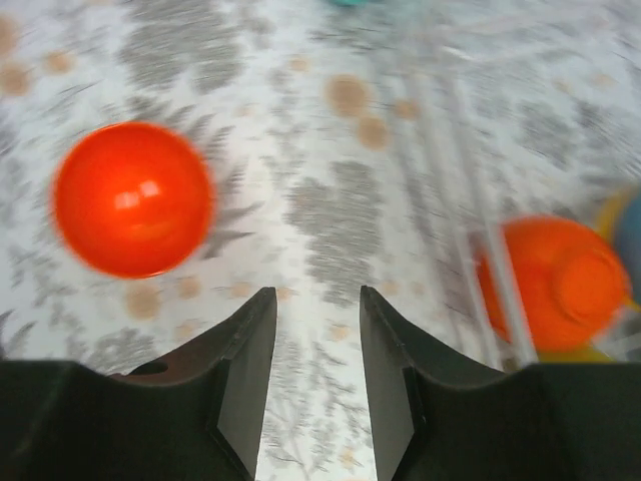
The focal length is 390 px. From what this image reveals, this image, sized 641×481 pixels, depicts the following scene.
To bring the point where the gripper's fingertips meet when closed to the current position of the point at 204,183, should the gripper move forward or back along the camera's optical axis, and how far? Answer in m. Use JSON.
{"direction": "forward", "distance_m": 0.139}

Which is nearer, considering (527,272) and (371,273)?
(527,272)

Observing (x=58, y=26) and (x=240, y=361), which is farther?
(x=58, y=26)

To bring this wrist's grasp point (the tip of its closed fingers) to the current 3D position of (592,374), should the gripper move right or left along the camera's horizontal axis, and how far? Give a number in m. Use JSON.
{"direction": "right", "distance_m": 0.025}

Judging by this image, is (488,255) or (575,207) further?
(575,207)

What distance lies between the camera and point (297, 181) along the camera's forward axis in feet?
1.148

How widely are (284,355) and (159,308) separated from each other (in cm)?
11.4

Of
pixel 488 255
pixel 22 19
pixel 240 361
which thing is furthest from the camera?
pixel 22 19

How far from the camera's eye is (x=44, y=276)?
1.056ft

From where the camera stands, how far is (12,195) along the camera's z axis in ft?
1.057

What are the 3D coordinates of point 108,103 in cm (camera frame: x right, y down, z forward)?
(-18.2, -12.1, 33.5)

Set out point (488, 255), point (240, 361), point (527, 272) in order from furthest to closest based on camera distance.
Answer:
point (488, 255) → point (527, 272) → point (240, 361)

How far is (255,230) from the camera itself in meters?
0.343

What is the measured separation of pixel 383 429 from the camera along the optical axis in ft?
0.306

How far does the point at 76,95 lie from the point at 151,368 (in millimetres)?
347

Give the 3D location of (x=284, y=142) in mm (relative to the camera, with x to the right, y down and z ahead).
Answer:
(-32, -91, 350)

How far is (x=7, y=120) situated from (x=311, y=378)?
33.6 centimetres

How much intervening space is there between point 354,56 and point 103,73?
221 millimetres

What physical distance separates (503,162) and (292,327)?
25.1cm

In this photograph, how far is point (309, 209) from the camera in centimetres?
35.0

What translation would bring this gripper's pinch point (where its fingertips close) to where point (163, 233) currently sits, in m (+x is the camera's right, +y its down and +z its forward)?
(-0.121, -0.028, 0.157)

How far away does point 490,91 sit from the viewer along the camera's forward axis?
1.233 feet

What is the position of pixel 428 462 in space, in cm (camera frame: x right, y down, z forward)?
(1.7, 3.5, 6.2)

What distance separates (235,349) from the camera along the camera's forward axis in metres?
0.086

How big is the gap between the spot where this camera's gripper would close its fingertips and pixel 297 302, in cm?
19.9

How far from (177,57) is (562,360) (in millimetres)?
406

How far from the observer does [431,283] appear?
1.178ft
